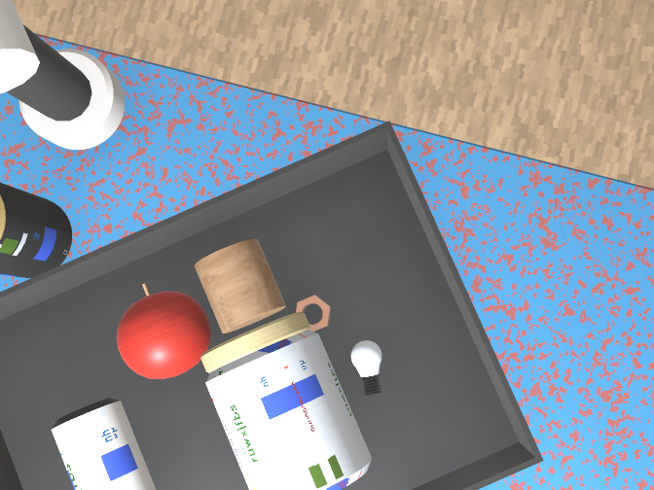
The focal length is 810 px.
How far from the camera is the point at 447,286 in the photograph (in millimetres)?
635

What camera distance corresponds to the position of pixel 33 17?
1.611 m

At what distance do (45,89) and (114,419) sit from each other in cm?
24.3

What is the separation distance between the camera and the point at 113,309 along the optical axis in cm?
65.6

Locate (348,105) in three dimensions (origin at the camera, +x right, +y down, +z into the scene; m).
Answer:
(0.042, -0.266, 1.542)

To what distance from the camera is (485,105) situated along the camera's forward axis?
152.1cm

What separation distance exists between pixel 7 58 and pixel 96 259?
6.40 inches

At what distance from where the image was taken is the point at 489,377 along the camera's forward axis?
0.626m

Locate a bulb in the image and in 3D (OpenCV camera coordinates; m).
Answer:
(368,365), at (0.031, 0.091, 0.613)

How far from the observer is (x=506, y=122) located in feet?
4.968

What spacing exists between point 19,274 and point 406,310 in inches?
11.74

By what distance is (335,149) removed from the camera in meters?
0.580

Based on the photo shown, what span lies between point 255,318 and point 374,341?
9.7cm

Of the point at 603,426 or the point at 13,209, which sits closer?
the point at 13,209

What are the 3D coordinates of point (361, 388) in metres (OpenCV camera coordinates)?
(0.027, 0.112, 0.633)

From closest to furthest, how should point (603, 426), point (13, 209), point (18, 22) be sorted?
1. point (18, 22)
2. point (13, 209)
3. point (603, 426)

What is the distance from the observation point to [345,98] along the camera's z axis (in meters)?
1.544

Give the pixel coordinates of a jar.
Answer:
[285, 408]

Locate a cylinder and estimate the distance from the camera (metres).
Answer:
[239, 285], 0.596 metres

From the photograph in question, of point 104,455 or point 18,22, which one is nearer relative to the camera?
point 18,22
